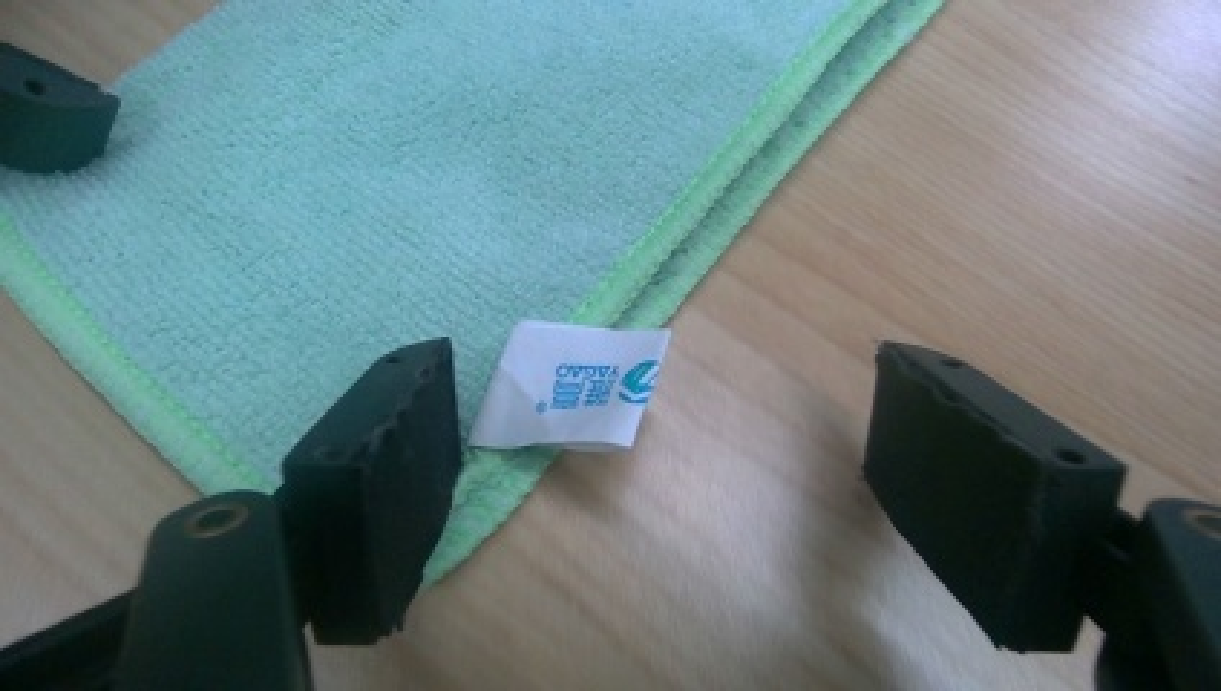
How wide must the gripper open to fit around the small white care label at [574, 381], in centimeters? 2.4 cm.
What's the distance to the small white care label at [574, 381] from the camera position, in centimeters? 9.0 cm.
